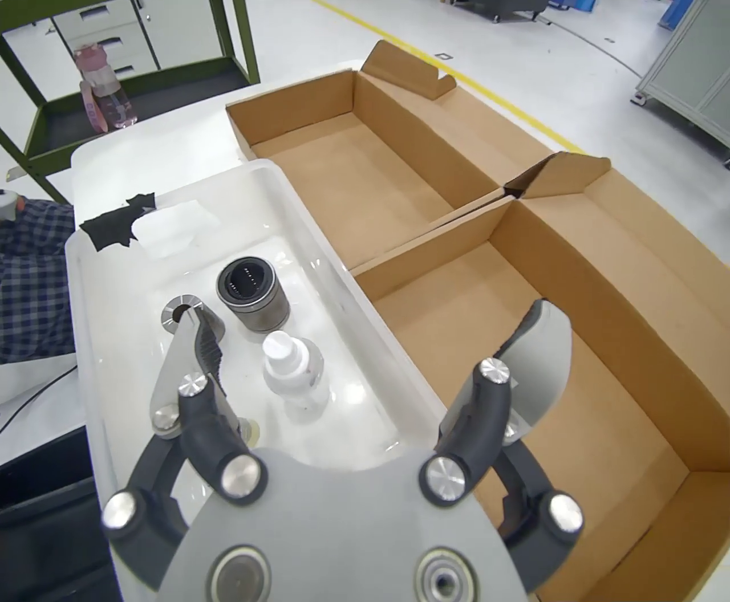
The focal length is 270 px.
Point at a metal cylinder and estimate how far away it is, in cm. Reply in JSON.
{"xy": [264, 293], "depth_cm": 23.1}
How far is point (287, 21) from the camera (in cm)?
225.8
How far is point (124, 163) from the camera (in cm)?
41.6
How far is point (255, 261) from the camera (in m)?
0.246
